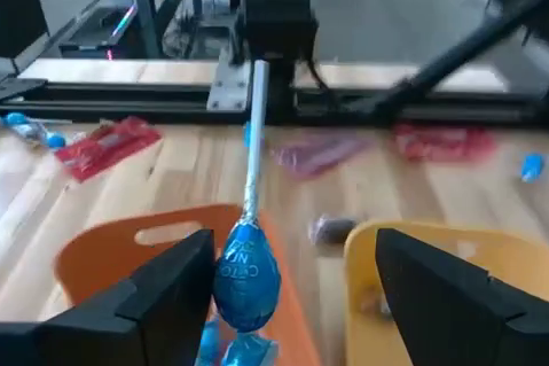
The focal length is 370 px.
### remaining gripper advance to the yellow bin at (x=540, y=277)? Tell me briefly.
5 inches.

### remaining gripper advance to the orange bin at (x=116, y=258)? Tell me briefly.
5 inches.

### Gripper-to-yellow bin at (x=540, y=277) alignment offset, please. Tell me briefly.
You'd go 7 inches right and 4 inches down.

### fingertips to the blue lollipop at (x=243, y=273) under 2 inches? True or false?
true

### Compute the lateral displacement of the orange bin at (x=116, y=258) from the center of the fingertips. Tell me briefly.
Just about 5 inches left.

